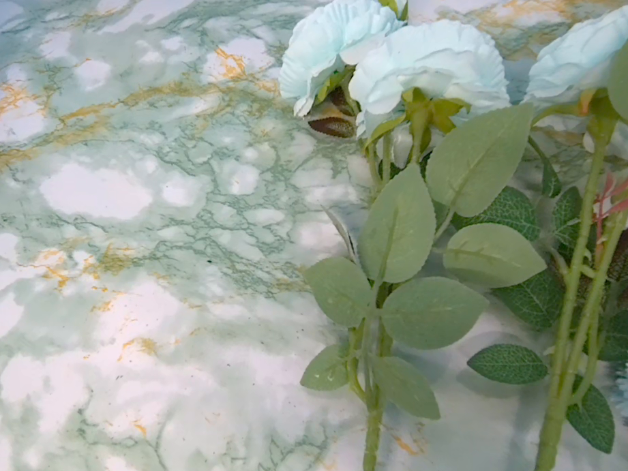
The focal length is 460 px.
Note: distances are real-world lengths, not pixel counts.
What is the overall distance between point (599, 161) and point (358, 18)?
0.462 feet

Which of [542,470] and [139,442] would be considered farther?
[139,442]

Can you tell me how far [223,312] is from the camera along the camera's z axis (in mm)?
250

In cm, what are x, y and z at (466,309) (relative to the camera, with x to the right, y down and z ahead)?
(6.4, 3.1, 20.4)

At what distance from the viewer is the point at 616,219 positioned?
239 mm

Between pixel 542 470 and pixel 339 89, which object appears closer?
pixel 542 470

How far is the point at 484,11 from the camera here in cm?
34.8

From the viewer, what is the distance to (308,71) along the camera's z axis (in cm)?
27.9

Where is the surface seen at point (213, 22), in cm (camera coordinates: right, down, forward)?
(-8.0, -15.3, 36.7)

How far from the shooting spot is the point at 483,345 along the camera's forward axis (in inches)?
9.26

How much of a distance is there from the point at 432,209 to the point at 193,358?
140 millimetres

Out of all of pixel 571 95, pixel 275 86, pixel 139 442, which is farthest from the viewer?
pixel 275 86

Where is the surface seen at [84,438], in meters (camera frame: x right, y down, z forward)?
(-0.121, 0.100, 0.219)

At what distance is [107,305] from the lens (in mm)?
256

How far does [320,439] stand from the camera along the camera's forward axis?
0.709ft

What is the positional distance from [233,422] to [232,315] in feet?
0.18

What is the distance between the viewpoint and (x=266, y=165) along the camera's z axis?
0.30 meters

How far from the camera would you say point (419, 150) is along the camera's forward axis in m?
0.26

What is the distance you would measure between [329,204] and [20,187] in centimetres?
21.7

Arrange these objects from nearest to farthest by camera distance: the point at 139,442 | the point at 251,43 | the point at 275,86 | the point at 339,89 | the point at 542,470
the point at 542,470
the point at 139,442
the point at 339,89
the point at 275,86
the point at 251,43

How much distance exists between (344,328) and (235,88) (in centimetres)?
18.3

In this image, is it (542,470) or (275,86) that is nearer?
(542,470)

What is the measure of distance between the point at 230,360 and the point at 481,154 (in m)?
0.15
